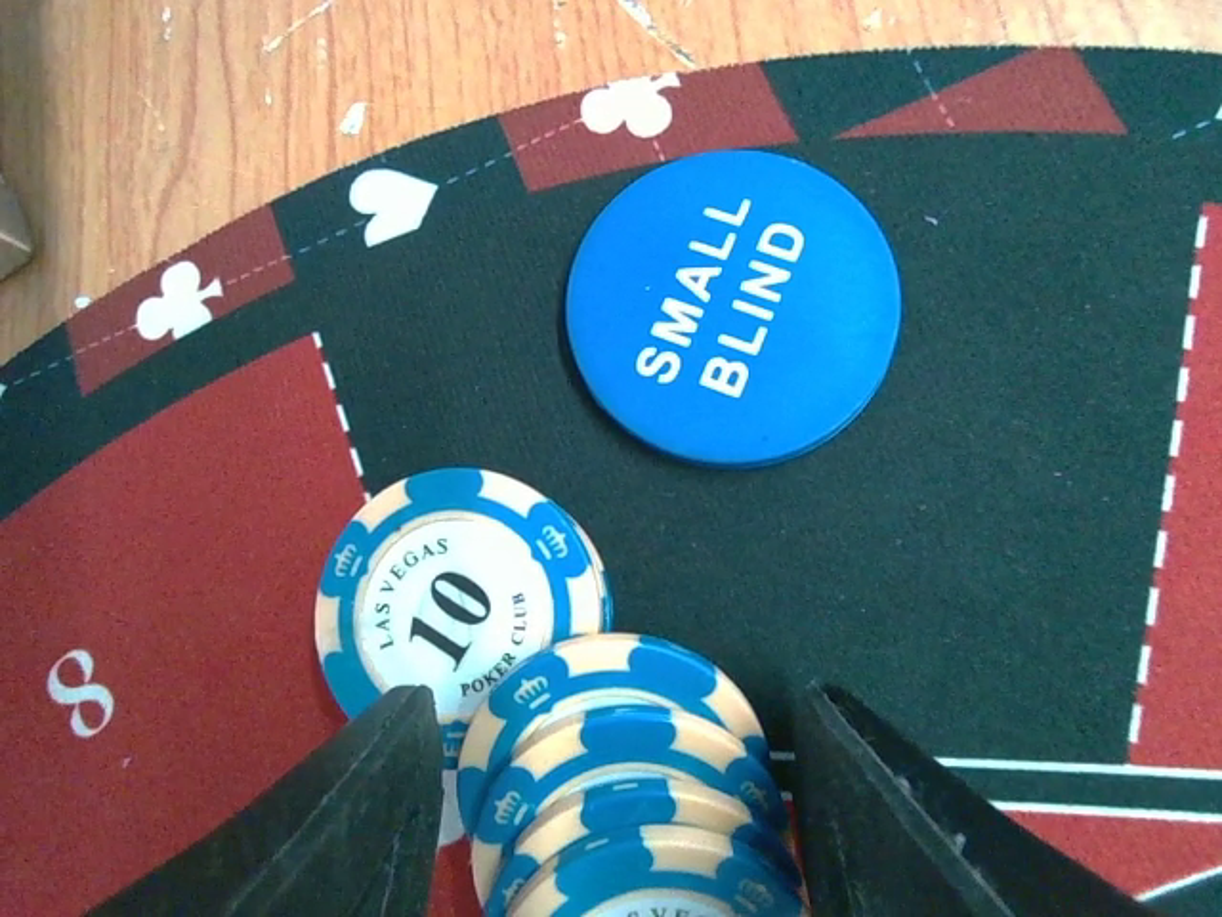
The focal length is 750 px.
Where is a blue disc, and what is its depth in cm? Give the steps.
Position in the image: (732, 306)
Endpoints: (566, 309), (900, 309)
Apparent size = 900 - 566 = 334 px
Actual size: about 4.8 cm
Depth = focal length * actual size / apparent size = 750 * 4.8 / 334 = 10.8 cm
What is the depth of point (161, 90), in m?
0.139
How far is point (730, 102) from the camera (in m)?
0.119
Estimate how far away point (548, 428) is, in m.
0.113
